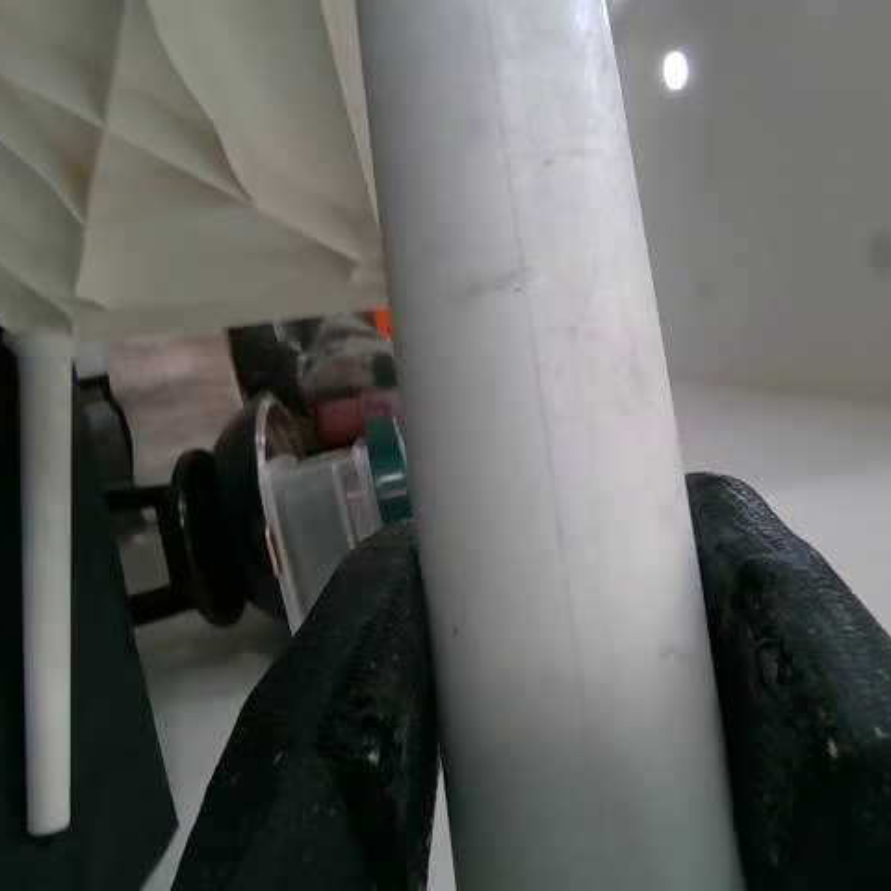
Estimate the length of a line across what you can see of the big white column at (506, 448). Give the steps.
Physical size: about 2.6 cm
Opposite edges: (410, 460), (674, 429)
Apparent size = sqrt((674 - 410)^2 + (460 - 429)^2) = 266 px
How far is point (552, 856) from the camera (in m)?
0.07
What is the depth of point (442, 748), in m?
0.07
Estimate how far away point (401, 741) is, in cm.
6.1
